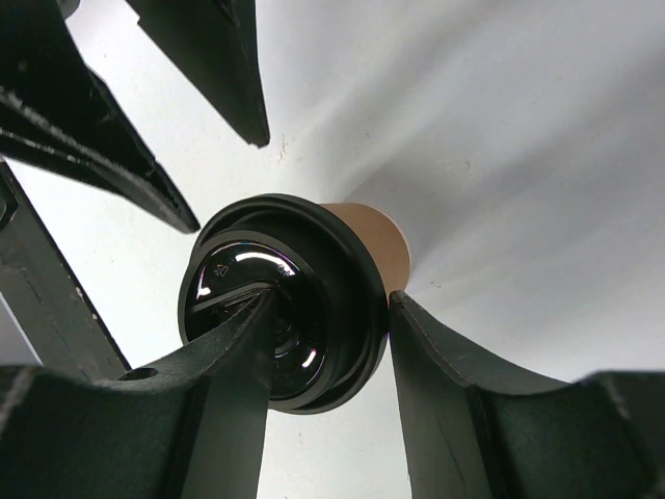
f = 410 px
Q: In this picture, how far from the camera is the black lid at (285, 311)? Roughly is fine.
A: about 15cm
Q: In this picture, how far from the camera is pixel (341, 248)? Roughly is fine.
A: about 14cm
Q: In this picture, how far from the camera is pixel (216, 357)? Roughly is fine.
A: about 8cm
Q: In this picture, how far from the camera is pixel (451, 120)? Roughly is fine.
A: about 20cm
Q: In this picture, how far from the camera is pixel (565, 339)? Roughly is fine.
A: about 20cm
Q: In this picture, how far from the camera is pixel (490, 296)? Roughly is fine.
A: about 22cm
